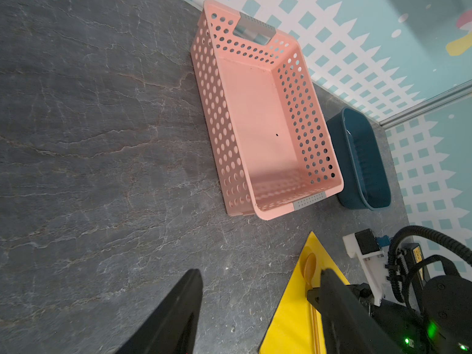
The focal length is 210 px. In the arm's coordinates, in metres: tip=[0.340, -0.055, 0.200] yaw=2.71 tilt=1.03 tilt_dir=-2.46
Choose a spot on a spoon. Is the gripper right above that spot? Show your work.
Spoon: at (311, 260)
Going straight down, the gripper lands at: (157, 269)
Gap right in the image ≈ 0.263 m
Gap up in the image ≈ 0.008 m
Image right, in the arm's axes = (cos(yaw), sin(yaw)) = (cos(2.71), sin(2.71)) = (-0.908, 0.418)
Image up, in the arm's axes = (-sin(yaw), cos(yaw)) = (-0.418, -0.908)
Move = gap right * image right + gap up * image up = 0.263 * (-0.908, 0.418) + 0.008 * (-0.418, -0.908) = (-0.242, 0.103) m
New position = tip + move = (0.340, -0.055) + (-0.242, 0.103) = (0.098, 0.048) m
Distance to move = sqrt((-0.242)^2 + 0.103^2) = 0.263 m
Lined up (within 0.02 m)? 0.263 >= 0.02, so no
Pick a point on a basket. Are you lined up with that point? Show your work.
Basket: at (269, 134)
Going straight down, the gripper lands at: (157, 269)
Gap right in the image ≈ 0.164 m
Gap up in the image ≈ 0.223 m
Image right, in the arm's axes = (cos(yaw), sin(yaw)) = (cos(2.71), sin(2.71)) = (-0.908, 0.418)
Image up, in the arm's axes = (-sin(yaw), cos(yaw)) = (-0.418, -0.908)
Move = gap right * image right + gap up * image up = 0.164 * (-0.908, 0.418) + 0.223 * (-0.418, -0.908) = (-0.242, -0.134) m
New position = tip + move = (0.340, -0.055) + (-0.242, -0.134) = (0.098, -0.189) m
Distance to move = sqrt((-0.242)^2 + (-0.134)^2) = 0.277 m
Lined up (within 0.02 m)? 0.277 >= 0.02, so no
